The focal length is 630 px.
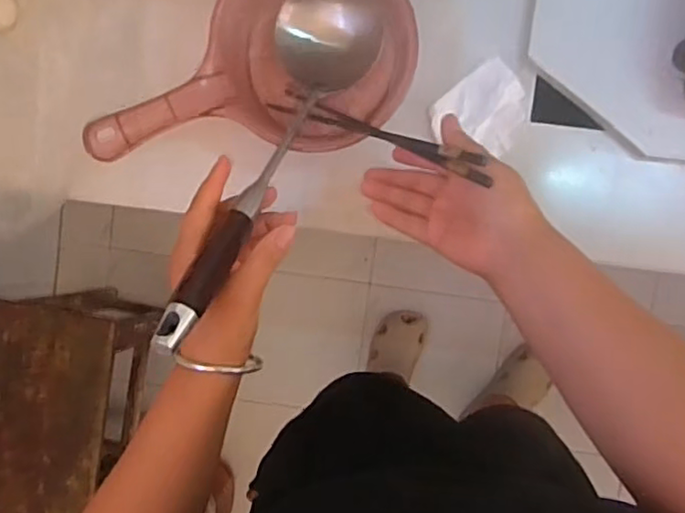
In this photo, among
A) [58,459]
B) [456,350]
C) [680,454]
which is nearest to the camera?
[680,454]

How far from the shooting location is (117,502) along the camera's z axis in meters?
0.408

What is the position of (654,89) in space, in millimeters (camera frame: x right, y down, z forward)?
(268, -143, 568)

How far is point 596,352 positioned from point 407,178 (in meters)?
0.206

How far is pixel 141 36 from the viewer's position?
23.86 inches

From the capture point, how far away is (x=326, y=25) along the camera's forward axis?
21.88 inches

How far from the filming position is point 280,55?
0.575 meters

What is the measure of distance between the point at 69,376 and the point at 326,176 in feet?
1.850

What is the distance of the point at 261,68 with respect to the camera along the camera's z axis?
0.587 m

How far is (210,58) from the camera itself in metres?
0.530

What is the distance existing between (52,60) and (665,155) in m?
0.531

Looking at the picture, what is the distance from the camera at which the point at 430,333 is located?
1.352 metres

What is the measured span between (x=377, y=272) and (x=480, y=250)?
92.5 cm

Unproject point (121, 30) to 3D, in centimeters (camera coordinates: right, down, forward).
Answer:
(-20.5, -20.7, 59.1)

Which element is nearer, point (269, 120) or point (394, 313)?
point (269, 120)

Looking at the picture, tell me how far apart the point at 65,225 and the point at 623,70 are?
3.892 feet

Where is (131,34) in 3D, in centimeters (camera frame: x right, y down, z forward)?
(-19.8, -20.6, 59.9)

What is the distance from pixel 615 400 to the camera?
1.276 feet

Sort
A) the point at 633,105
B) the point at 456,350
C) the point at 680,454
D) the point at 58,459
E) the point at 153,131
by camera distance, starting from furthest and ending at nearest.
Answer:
the point at 456,350
the point at 58,459
the point at 633,105
the point at 153,131
the point at 680,454

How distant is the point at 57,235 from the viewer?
1.390 meters

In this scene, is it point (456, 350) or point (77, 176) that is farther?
point (456, 350)

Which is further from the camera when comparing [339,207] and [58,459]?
[58,459]

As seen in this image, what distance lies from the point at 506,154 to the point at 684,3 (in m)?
0.188
